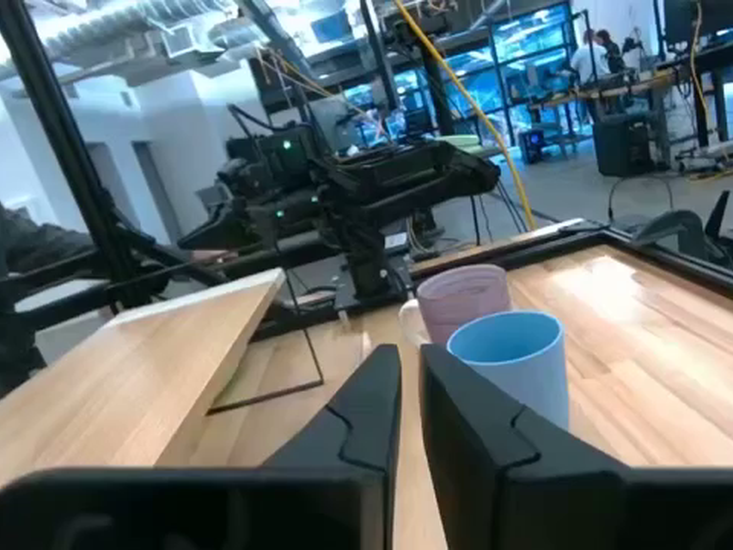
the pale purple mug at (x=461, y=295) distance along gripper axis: 30.4 cm.
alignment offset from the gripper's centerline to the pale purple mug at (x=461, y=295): Right 7.0 cm; down 11.0 cm.
